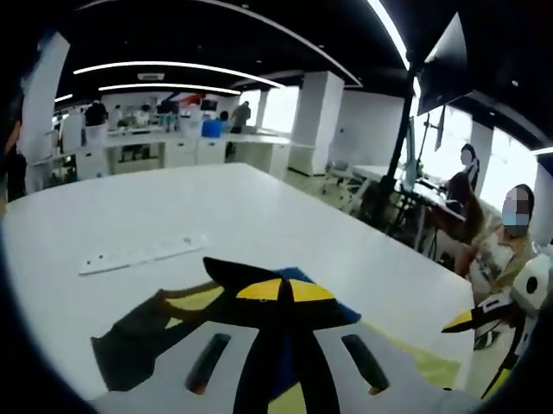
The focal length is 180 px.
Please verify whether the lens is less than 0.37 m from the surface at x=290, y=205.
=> Nope
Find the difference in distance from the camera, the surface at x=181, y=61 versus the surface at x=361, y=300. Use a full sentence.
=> Subtracting the depth of the surface at x=361, y=300 from that of the surface at x=181, y=61 gives 2.75 m.
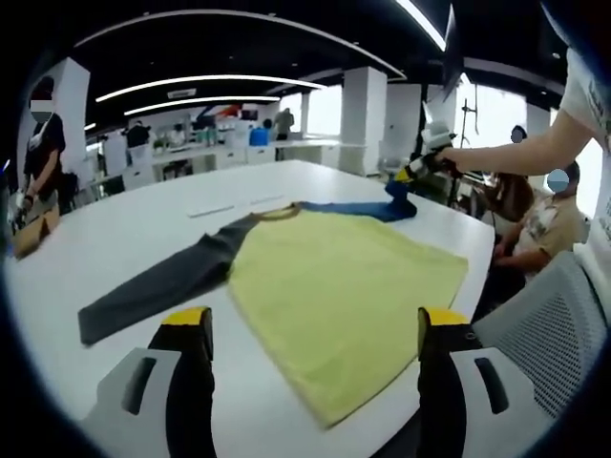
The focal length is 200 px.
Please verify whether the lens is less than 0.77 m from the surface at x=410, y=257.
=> Yep
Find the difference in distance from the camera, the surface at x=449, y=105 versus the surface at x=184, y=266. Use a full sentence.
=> Subtracting the depth of the surface at x=184, y=266 from that of the surface at x=449, y=105 gives 2.79 m.
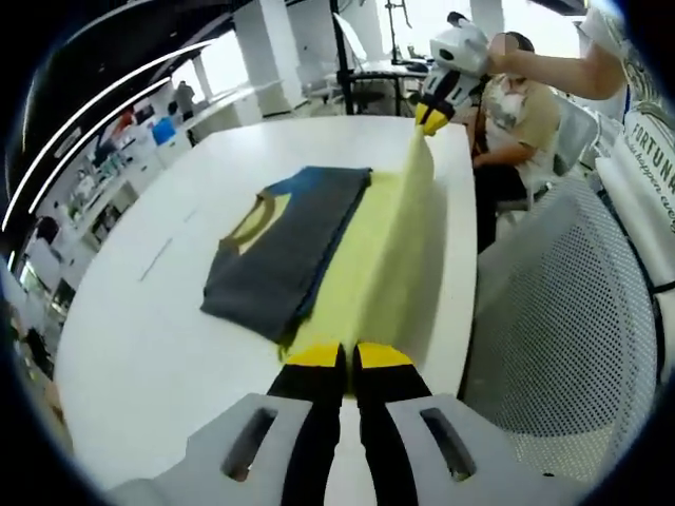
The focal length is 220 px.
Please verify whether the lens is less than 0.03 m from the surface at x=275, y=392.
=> Nope
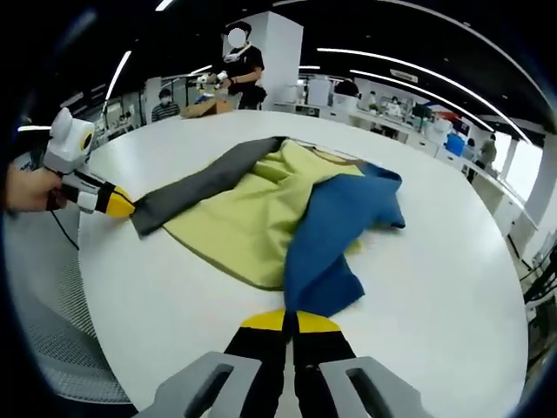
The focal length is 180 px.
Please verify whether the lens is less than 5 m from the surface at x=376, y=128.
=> Yep
